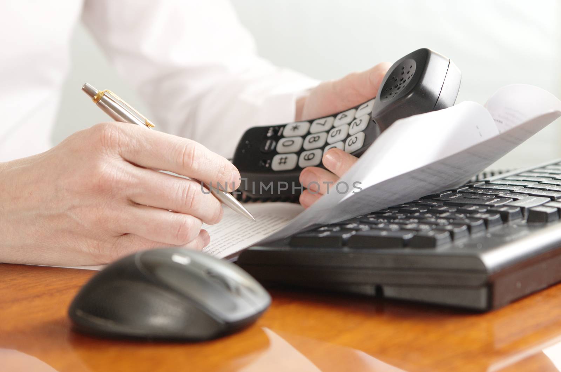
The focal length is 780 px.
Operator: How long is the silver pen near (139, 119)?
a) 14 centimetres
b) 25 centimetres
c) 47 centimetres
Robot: a
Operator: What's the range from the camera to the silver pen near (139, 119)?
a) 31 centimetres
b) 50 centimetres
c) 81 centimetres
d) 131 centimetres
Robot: b
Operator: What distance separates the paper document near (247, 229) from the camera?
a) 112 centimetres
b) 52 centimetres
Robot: b
